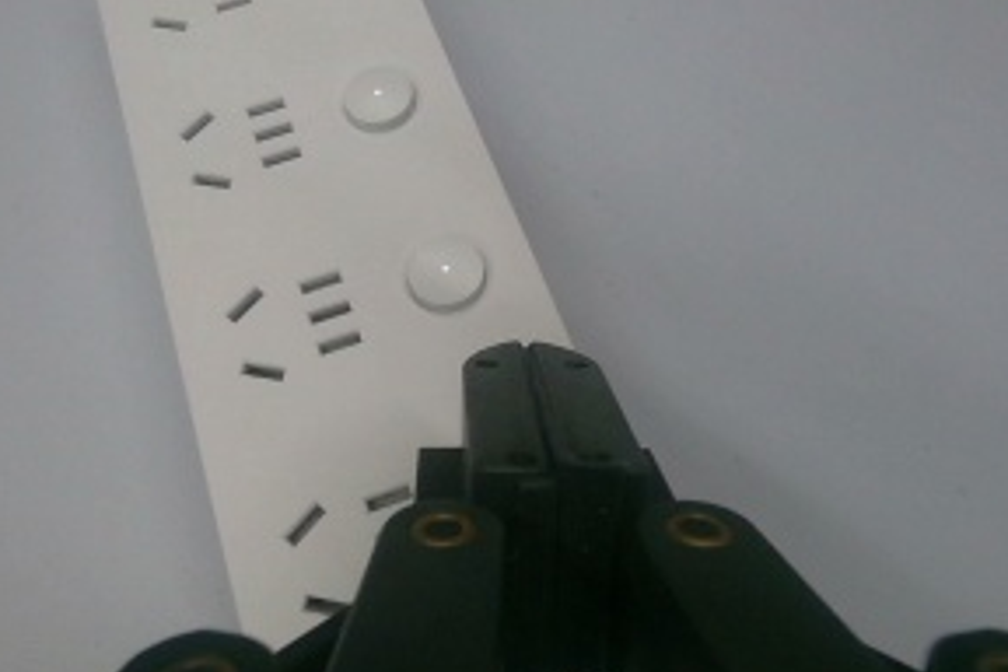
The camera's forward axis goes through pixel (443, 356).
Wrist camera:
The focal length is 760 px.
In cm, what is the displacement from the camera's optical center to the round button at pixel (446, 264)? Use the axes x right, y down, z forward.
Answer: 0.1, -1.7, 13.8
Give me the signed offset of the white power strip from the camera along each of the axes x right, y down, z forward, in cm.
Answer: -1.7, -1.6, 14.0
